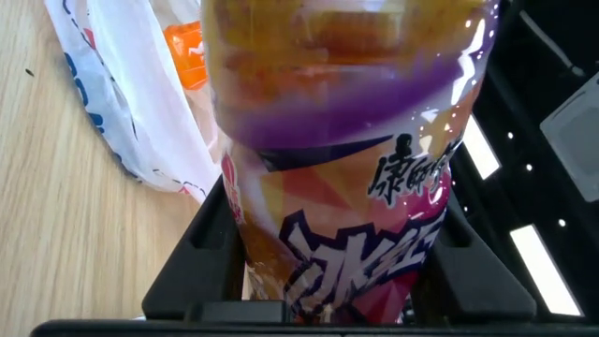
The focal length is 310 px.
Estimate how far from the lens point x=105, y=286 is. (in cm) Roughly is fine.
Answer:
18 centimetres
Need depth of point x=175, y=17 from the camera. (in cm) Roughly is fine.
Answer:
39 centimetres
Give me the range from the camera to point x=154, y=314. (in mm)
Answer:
64 millimetres
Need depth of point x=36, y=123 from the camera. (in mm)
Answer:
163 millimetres
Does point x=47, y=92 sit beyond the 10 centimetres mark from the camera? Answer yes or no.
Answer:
Yes
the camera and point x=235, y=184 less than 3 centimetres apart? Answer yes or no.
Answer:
No
